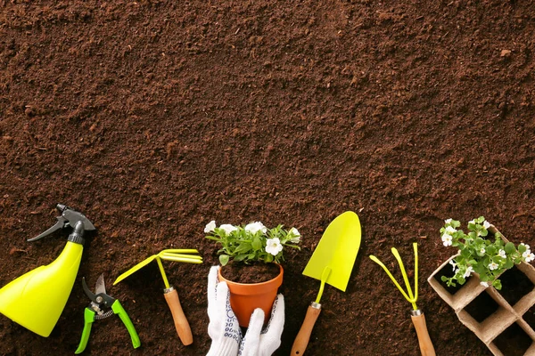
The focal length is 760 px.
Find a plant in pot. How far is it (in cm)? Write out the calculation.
Location: (251, 263)
Opposite edges: (248, 324), (251, 222)
Size in the image = √((251 - 248)² + (324 - 222)²) = 102 px
Real size ≈ 19.0 cm
Depth = focal length · real size / size in the image = 760 · 19.0 / 102 = 141.6 cm
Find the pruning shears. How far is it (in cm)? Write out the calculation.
Location: (103, 311)
Opposite edges: (84, 278), (135, 348)
Size in the image = √((135 - 84)² + (348 - 278)²) = 87 px
Real size ≈ 17.2 cm
Depth = focal length · real size / size in the image = 760 · 17.2 / 87 = 150.3 cm
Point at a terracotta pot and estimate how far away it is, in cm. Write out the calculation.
Location: (252, 297)
Opposite edges: (230, 305), (282, 283)
Size in the image = √((282 - 230)² + (305 - 283)²) = 56 px
Real size ≈ 10.5 cm
Depth = focal length · real size / size in the image = 760 · 10.5 / 56 = 142.5 cm
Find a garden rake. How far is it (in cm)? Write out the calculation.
Location: (169, 288)
Opposite edges: (161, 251), (186, 344)
Size in the image = √((186 - 161)² + (344 - 251)²) = 96 px
Real size ≈ 18.9 cm
Depth = focal length · real size / size in the image = 760 · 18.9 / 96 = 149.6 cm
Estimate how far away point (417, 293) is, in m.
1.482
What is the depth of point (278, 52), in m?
1.525
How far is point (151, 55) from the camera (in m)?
1.536
